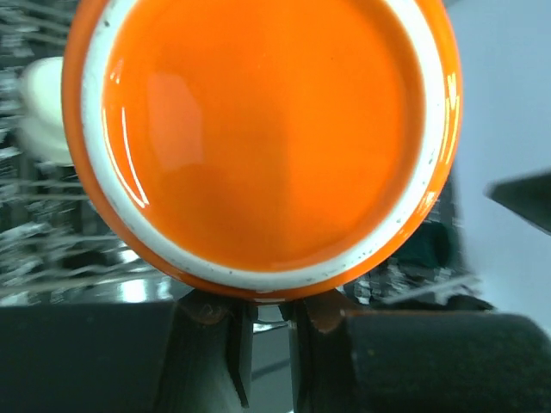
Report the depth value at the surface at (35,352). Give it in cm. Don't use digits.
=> Three centimetres
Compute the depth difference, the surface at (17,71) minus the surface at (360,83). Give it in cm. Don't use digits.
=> Twenty-six centimetres
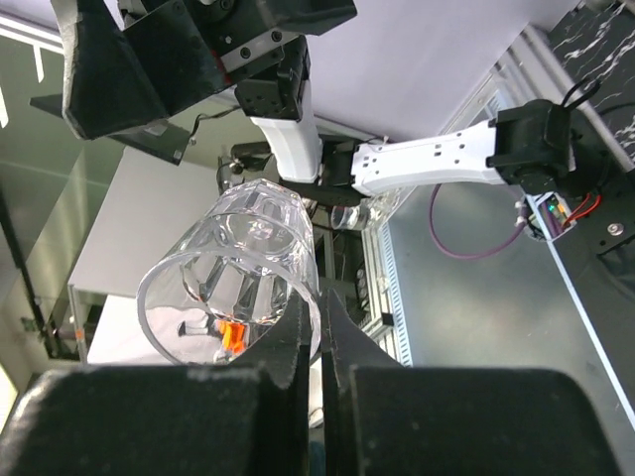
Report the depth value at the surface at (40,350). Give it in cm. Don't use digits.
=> Four hundred twenty-two centimetres
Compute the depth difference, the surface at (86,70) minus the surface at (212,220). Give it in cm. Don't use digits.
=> Three centimetres
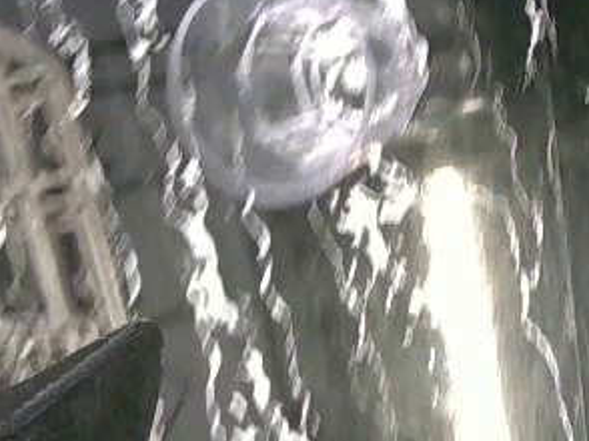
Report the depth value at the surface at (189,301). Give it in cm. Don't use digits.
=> Forty-five centimetres
